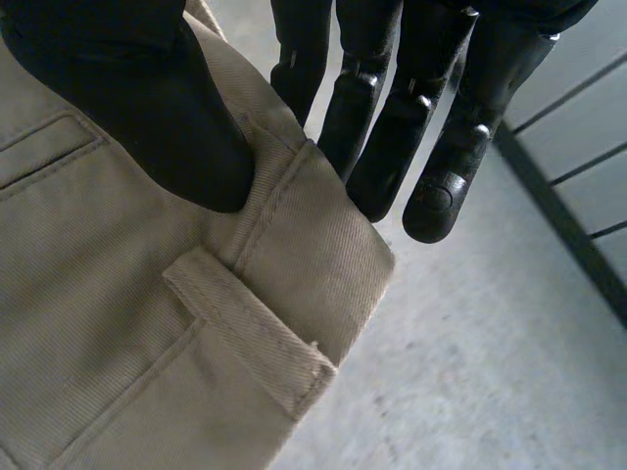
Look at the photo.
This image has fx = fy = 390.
Question: Please tell me the depth of point (393, 455) as seen from the camera. Give it in inches. Tell me briefly.
Answer: Approximately 22.8 inches.

Question: What's the camera depth reading for point (362, 422), in inches? Answer in a sentence.
Answer: The depth is 22.7 inches.

Question: Judging from the image, how far is point (362, 422) from point (393, 455), in inches? Answer in a sentence.
Answer: I get 2.7 inches.

